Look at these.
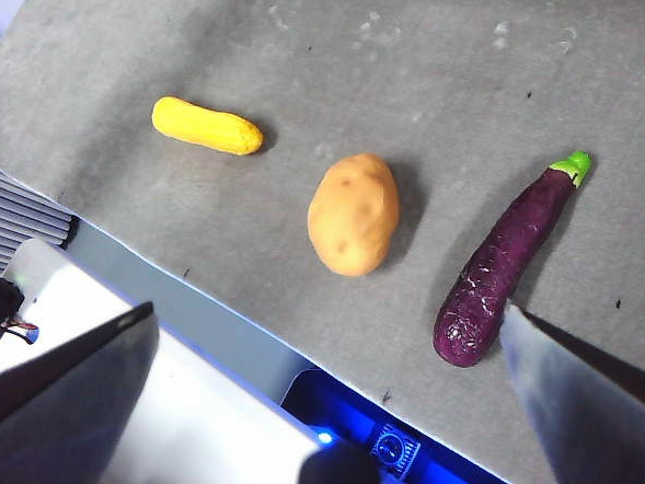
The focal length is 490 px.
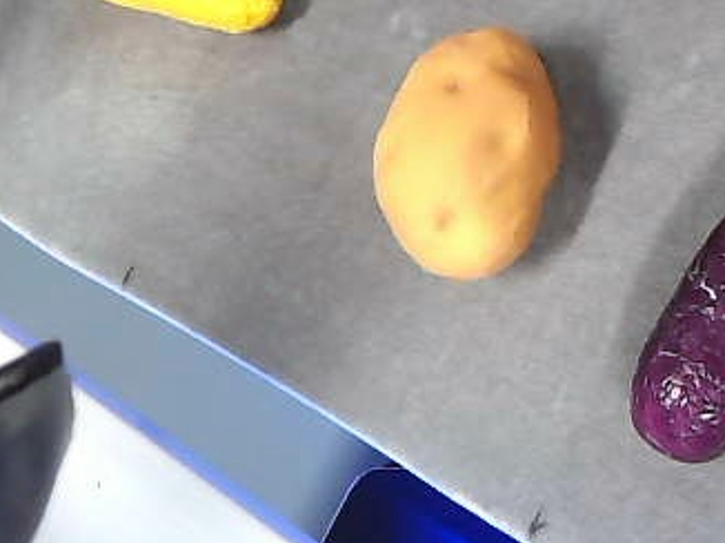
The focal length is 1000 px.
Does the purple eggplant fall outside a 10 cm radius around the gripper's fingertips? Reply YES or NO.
YES
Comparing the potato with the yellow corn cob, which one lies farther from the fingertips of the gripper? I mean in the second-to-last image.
yellow corn cob
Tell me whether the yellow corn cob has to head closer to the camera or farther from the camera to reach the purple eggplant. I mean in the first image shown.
closer
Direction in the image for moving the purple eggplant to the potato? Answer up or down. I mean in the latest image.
up
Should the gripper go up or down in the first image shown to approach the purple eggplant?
down
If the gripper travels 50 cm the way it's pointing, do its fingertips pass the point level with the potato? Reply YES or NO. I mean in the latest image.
YES
